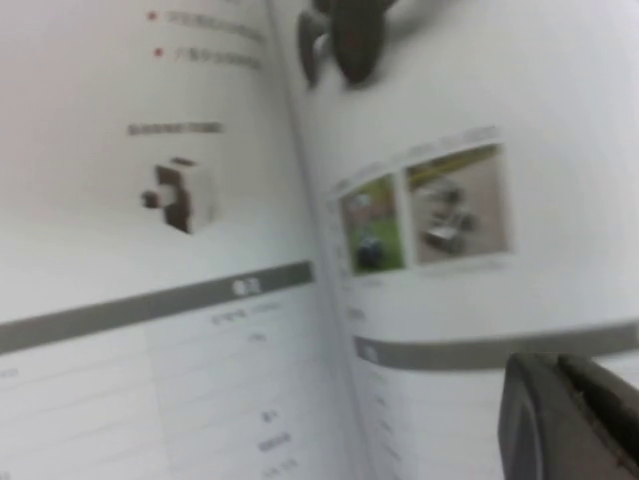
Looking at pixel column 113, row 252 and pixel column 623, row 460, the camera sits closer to pixel column 623, row 460.
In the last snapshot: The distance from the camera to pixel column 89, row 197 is 7.2 in.
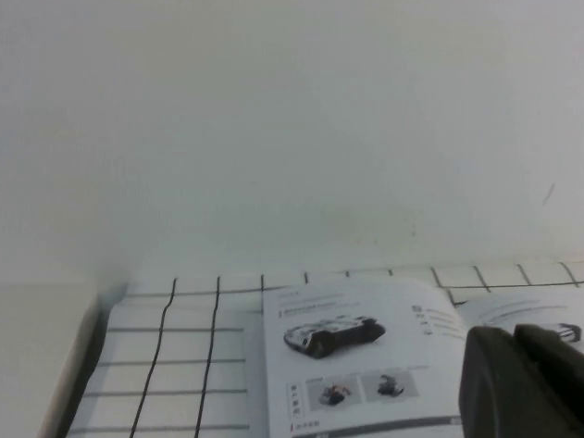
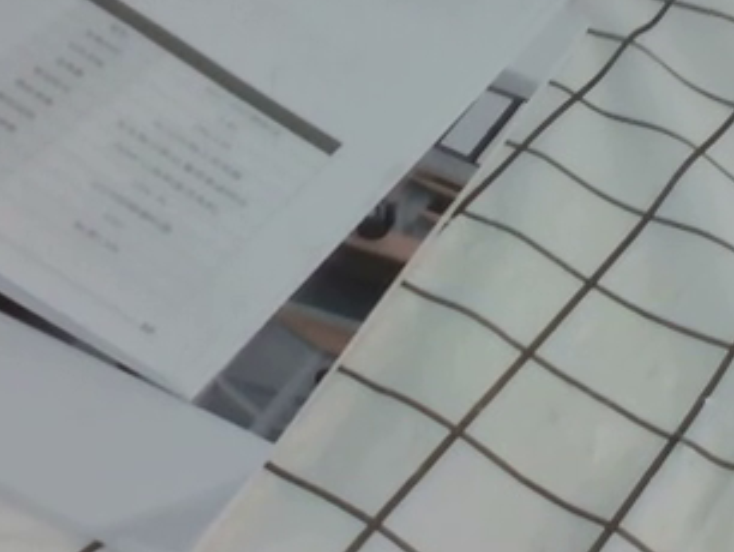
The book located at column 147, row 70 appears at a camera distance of 17.7 in.
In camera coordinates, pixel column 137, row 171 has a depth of 16.6 in.
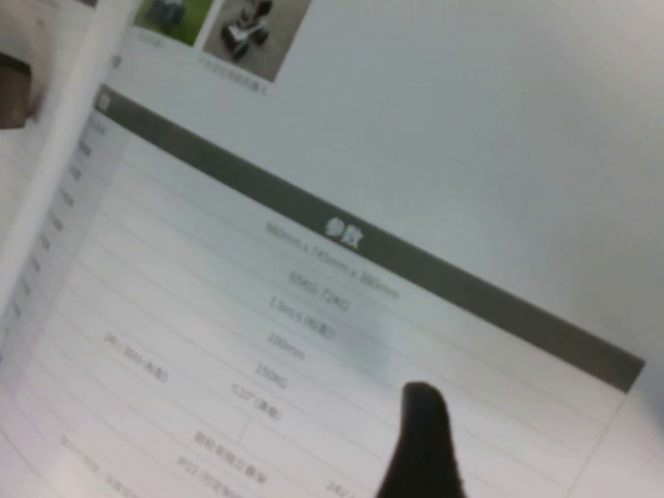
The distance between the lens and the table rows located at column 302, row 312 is 6.2 in.
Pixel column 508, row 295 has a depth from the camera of 5.5 in.
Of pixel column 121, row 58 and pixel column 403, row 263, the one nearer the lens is pixel column 403, row 263.
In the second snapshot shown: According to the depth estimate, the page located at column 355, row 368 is 18.3 in from the camera.
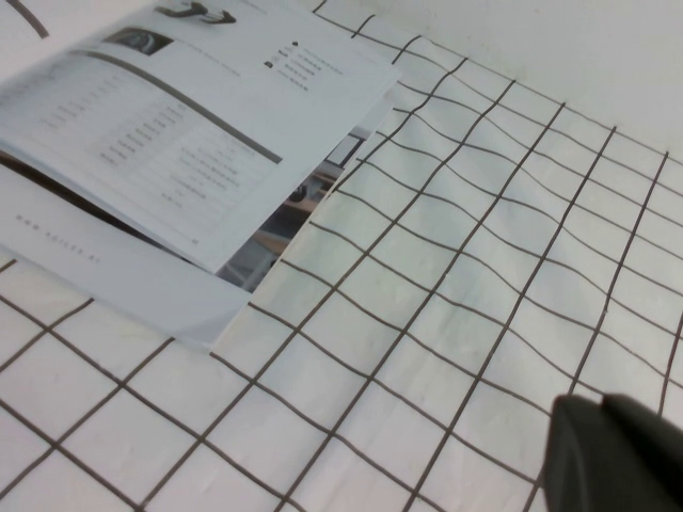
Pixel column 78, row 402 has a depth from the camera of 12.0 in.
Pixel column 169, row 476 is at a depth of 11.5 in.
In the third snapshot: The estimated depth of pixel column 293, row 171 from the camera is 17.2 in.
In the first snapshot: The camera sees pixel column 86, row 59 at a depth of 7.5 in.
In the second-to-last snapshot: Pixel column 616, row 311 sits 5.2 in from the camera.
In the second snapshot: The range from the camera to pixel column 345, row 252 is 25.4 in.
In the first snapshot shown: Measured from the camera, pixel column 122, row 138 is 7.5 in away.
